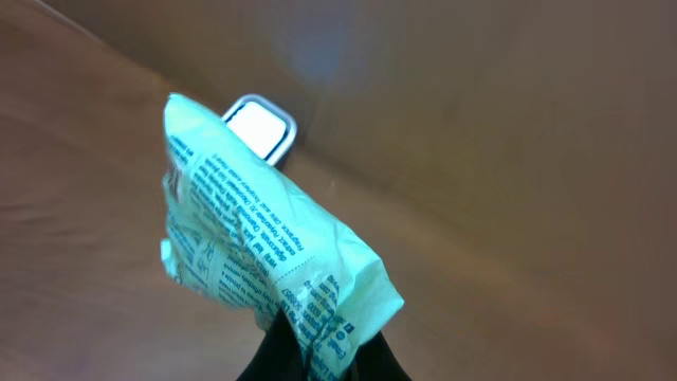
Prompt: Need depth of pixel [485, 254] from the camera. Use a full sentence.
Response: Looking through the camera, pixel [485, 254] is about 21.1 inches away.

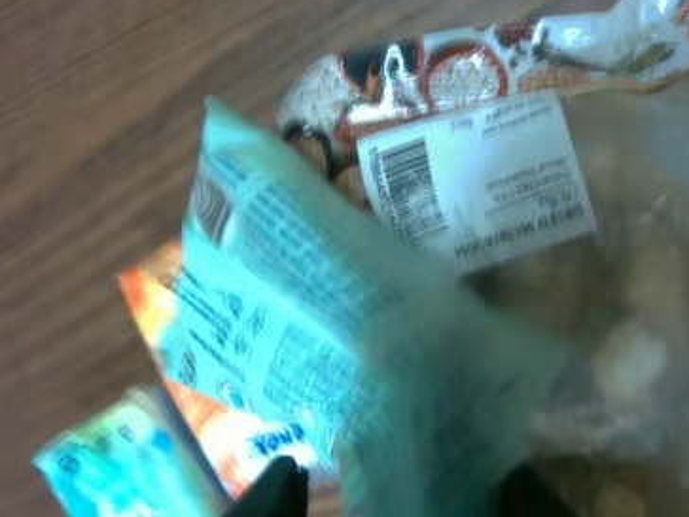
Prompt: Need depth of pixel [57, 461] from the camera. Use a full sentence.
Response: Looking through the camera, pixel [57, 461] is about 7.8 inches away.

